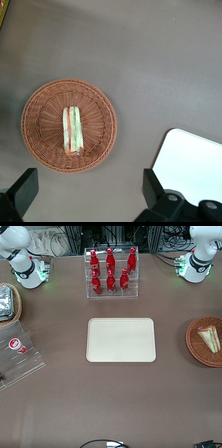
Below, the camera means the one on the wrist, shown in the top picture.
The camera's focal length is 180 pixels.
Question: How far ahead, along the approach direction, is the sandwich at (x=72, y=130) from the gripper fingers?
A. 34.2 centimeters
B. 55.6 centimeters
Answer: A

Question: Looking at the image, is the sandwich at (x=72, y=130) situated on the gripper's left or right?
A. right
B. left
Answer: B

